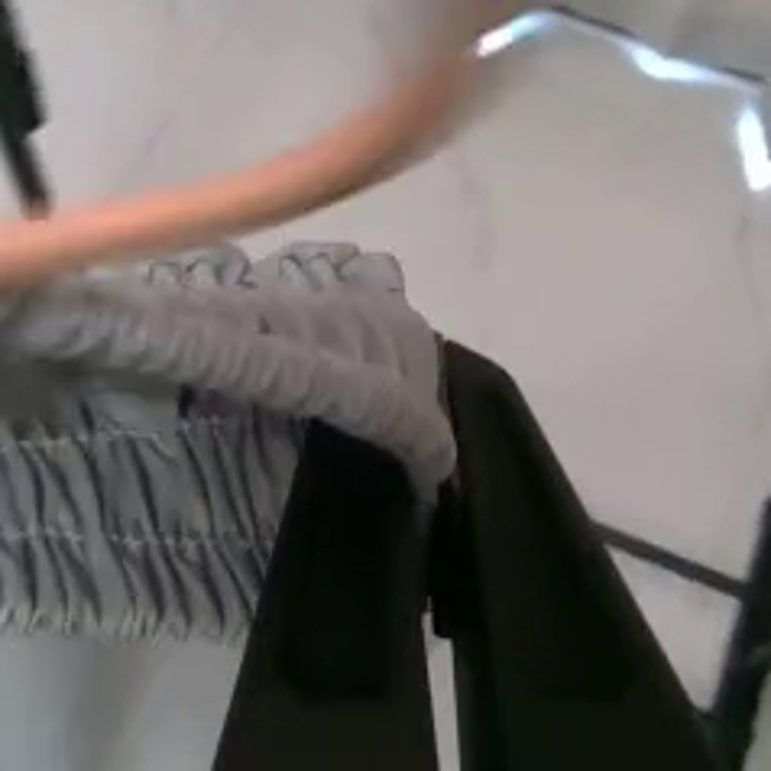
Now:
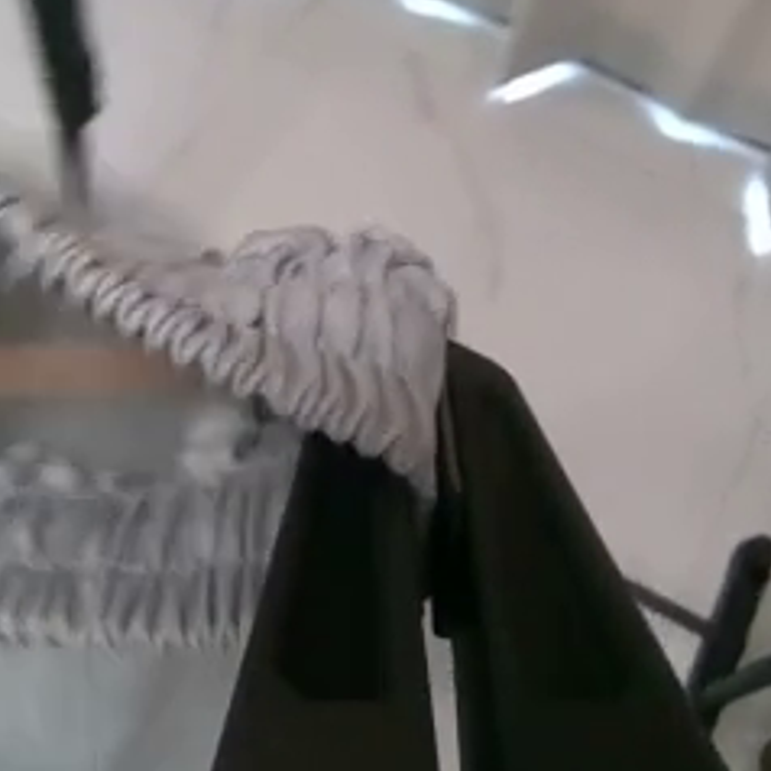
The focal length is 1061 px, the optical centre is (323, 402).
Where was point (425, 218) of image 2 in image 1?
[407, 185]
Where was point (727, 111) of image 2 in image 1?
[711, 45]
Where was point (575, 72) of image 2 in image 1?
[546, 20]
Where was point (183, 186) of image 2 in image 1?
[151, 183]
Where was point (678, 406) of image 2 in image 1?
[690, 359]
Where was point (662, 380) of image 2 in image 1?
[670, 334]
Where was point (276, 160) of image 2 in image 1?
[246, 145]
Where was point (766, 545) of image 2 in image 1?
out of view
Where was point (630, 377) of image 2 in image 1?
[636, 334]
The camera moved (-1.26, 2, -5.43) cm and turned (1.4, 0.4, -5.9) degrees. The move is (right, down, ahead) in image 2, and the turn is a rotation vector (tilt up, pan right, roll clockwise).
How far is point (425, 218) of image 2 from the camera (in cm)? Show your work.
Same point in image 1: (407, 185)
Lens distortion: small
Without the rotation = (407, 185) rotated by (-1.4, -0.4, 5.9) degrees = (420, 221)
Disparity in x = 420 − 425 = -5 px, too small to triangulate
Estimated depth ≈ 138.3 cm
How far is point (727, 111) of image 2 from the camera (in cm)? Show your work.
Same point in image 1: (711, 45)
Lens distortion: small
Without the rotation = (711, 45) rotated by (-1.4, -0.4, 5.9) degrees = (733, 115)
Disparity in x = 733 − 727 = 6 px, too small to triangulate
Estimated depth ≈ 145.3 cm
